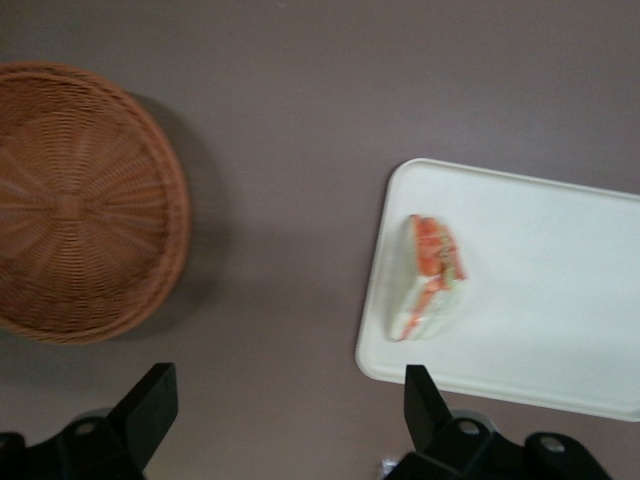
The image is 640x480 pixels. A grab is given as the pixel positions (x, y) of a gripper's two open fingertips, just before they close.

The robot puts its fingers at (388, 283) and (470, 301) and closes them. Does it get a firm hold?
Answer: Yes

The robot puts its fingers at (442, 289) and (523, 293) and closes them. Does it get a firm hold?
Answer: No

